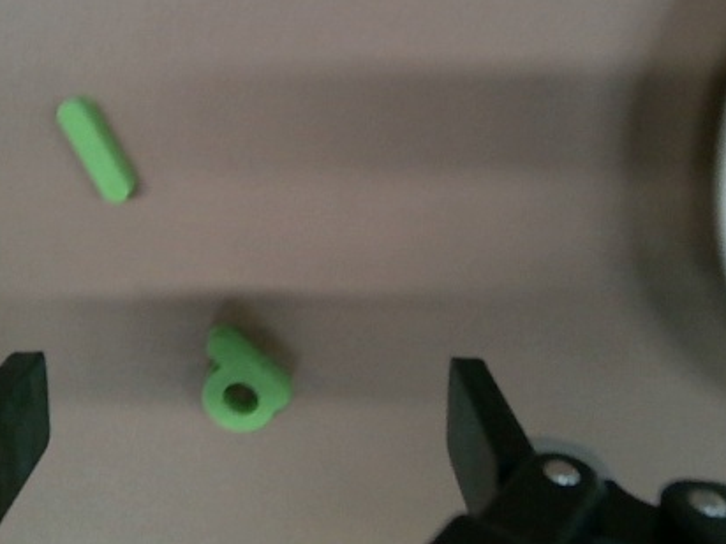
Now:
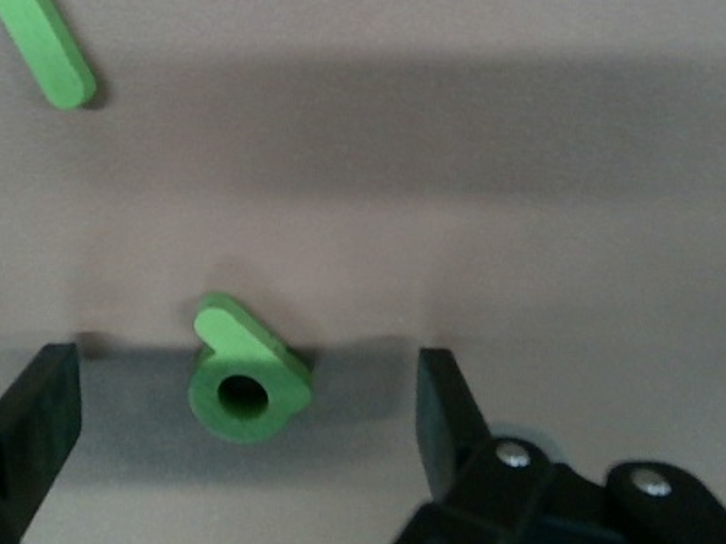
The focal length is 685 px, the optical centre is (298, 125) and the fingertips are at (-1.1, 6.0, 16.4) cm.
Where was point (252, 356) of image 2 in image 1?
[247, 368]
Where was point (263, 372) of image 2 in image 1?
[256, 379]
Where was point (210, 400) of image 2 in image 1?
[218, 401]
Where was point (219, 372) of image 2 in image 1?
[224, 381]
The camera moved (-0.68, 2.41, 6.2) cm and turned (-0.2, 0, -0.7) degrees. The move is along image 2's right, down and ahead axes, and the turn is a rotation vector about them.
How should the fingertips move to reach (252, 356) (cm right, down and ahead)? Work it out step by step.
Same point in image 1: (247, 368)
Lens distortion: small
Without the rotation = (247, 368) rotated by (0.2, 0, 0.7) degrees = (244, 365)
Disparity in y = 365 - 356 = 9 px, too small to triangulate
Depth by eye ≈ 15.0 cm
Right of the camera = (x - centre x) * depth / focal length = (252 - 298) * 15.0 / 685 = -1.0 cm
Down from the camera = (y - centre y) * depth / focal length = (356 - 125) * 15.0 / 685 = 5.1 cm
From the fingertips = (right, down, depth) - fingertips = (-1.0, 5.1, 15.0) - (-1.1, 6.0, 16.4) = (0.1, -0.9, -1.4) cm
Between the fingers? maybe
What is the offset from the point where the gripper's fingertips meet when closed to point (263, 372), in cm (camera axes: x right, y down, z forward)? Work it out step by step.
Same point in image 1: (256, 379)
Lens distortion: small, but the shift is too small to rely on once the turn is undone
Depth by eye ≈ 15.0 cm
Right of the camera = (x - centre x) * depth / focal length = (263 - 298) * 15.0 / 685 = -0.8 cm
Down from the camera = (y - centre y) * depth / focal length = (372 - 125) * 15.0 / 685 = 5.4 cm
From the fingertips = (right, down, depth) - fingertips = (-0.8, 5.4, 15.0) - (-1.1, 6.0, 16.4) = (0.3, -0.6, -1.4) cm
Between the fingers? yes
